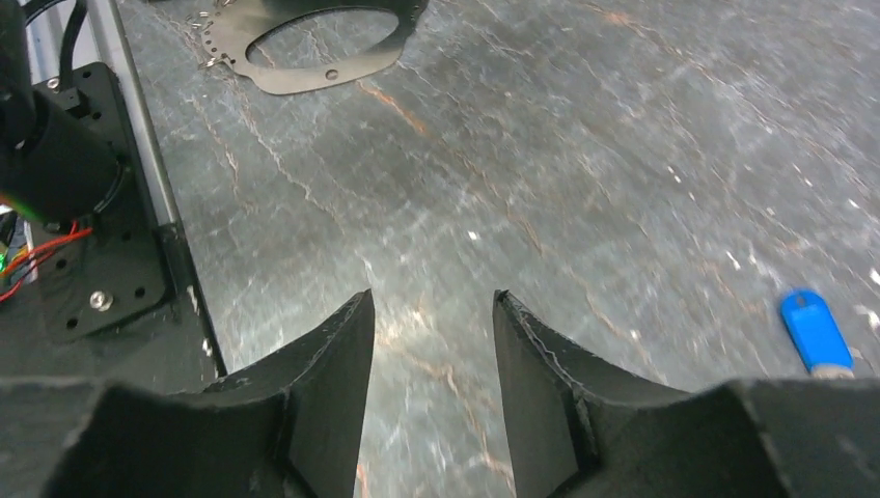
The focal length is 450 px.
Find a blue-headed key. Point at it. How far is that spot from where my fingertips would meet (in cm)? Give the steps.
Where the fingertips would meet: at (433, 301), depth ~ 15.0 cm
Blue-headed key: at (804, 310), depth ~ 23.5 cm
Ahead = object depth - fingertip depth = 23.5 - 15.0 = 8.5 cm
Right of the fingertips ~ 19.5 cm
Down from the fingertips ~ 1.5 cm
Straight-line distance = sqrt(ahead**2 + right**2 + down**2) = sqrt(8.5**2 + 19.5**2 + 1.5**2) = 21.3 cm
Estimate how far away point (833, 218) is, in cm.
26.1
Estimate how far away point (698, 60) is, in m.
0.306
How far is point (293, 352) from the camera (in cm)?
9.3
